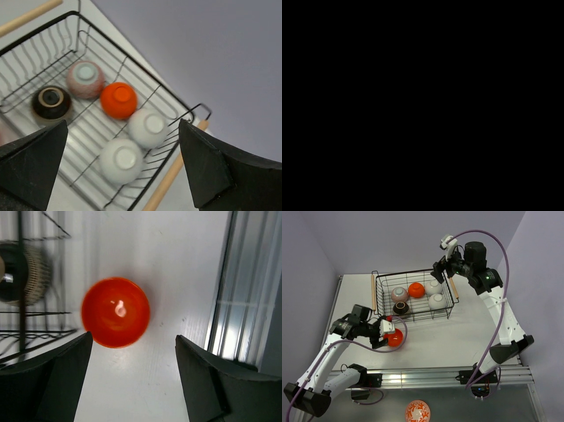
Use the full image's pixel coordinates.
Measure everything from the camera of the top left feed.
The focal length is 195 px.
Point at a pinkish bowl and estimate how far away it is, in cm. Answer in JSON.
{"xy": [86, 78], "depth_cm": 52.5}
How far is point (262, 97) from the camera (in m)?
0.441
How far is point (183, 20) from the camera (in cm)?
48.3
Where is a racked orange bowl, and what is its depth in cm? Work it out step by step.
Location: (118, 100)
Endpoints: (105, 86), (132, 113)
Size in pixels = √((132 − 105)² + (113 − 86)²) = 38 px
True size ≈ 10.8 cm
Distance = focal length × true size ÷ size in pixels = 195 × 10.8 ÷ 38 = 55.4 cm
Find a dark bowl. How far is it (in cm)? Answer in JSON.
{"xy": [51, 102], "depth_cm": 47.1}
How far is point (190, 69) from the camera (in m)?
0.558
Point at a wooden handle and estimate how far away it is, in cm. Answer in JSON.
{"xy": [14, 23], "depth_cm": 40.3}
